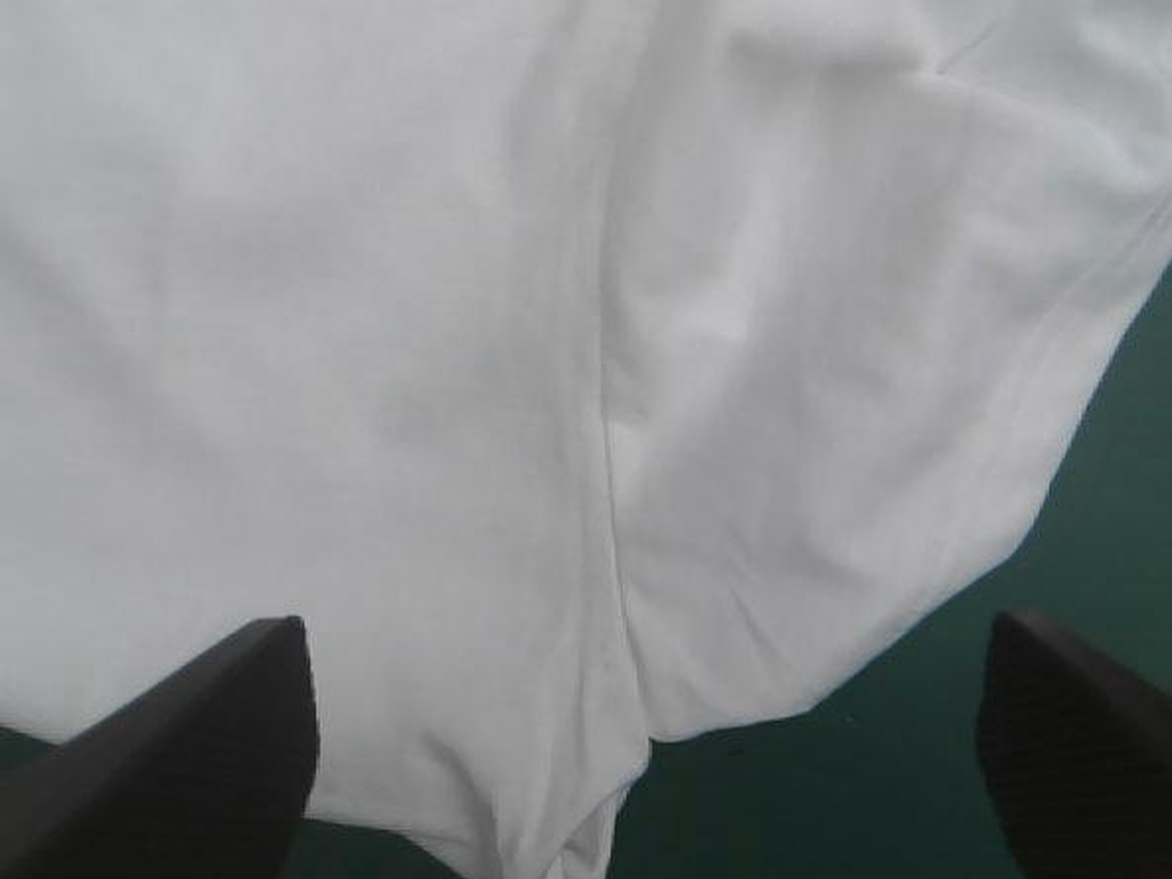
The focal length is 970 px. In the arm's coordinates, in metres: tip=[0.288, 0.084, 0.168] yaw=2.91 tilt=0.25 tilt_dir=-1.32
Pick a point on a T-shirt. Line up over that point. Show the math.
T-shirt: at (603, 356)
Going straight down, the gripper lands at: (685, 518)
Error right in the image ≈ -0.017 m
Error up in the image ≈ 0.035 m
Image right, in the arm's axes = (cos(yaw), sin(yaw)) = (cos(2.91), sin(2.91)) = (-0.973, 0.230)
Image up, in the arm's axes = (-sin(yaw), cos(yaw)) = (-0.230, -0.973)
Move = error right * image right + error up * image up = -0.017 * (-0.973, 0.230) + 0.035 * (-0.230, -0.973) = (0.008, -0.038) m
Goal = tip + move = (0.288, 0.084) + (0.008, -0.038) = (0.296, 0.046) m
Distance to move = sqrt(0.008^2 + (-0.038)^2) = 0.039 m
Lined up before moving (within 0.02 m)? 0.039 >= 0.02, so no
